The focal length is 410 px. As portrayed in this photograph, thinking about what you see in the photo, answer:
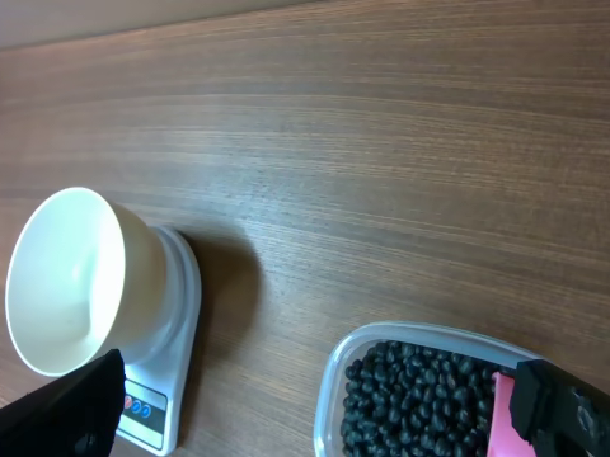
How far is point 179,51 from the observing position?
1.651 ft

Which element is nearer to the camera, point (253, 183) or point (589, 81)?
point (589, 81)

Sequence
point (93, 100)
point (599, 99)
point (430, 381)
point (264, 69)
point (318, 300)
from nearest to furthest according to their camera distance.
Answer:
1. point (430, 381)
2. point (599, 99)
3. point (318, 300)
4. point (264, 69)
5. point (93, 100)

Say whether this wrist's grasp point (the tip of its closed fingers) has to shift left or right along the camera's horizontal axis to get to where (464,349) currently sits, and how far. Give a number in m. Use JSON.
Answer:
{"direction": "right", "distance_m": 0.089}

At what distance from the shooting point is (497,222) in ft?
0.991

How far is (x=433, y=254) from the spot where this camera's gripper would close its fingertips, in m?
0.247

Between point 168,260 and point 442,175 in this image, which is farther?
point 168,260

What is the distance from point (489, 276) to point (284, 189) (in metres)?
0.200

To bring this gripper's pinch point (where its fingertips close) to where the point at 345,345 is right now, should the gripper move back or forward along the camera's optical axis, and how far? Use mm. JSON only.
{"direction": "forward", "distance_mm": 174}

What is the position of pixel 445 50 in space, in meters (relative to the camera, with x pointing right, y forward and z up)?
(0.120, 0.343, 0.152)

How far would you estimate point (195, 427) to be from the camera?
0.406 metres

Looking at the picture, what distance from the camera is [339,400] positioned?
27.3cm

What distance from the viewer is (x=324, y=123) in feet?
1.276

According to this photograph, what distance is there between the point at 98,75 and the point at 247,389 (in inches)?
18.36

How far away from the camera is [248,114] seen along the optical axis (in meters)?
0.436

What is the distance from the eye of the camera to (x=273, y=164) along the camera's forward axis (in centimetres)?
40.9

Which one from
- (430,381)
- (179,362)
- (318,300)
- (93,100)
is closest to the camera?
(430,381)

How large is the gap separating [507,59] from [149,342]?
0.397 meters

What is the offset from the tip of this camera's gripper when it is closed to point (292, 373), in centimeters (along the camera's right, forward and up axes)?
(-1.5, 26.9, -9.4)

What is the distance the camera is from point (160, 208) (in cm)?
47.6

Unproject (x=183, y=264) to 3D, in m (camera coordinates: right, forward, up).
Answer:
(-0.118, 0.411, -0.036)

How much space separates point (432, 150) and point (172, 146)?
29.9cm

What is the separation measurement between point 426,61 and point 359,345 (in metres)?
0.246

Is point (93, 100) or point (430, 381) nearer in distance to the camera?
point (430, 381)

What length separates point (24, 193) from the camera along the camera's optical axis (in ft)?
2.024

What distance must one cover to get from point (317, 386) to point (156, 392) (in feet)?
0.543

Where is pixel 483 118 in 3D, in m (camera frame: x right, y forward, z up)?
(0.142, 0.319, 0.087)
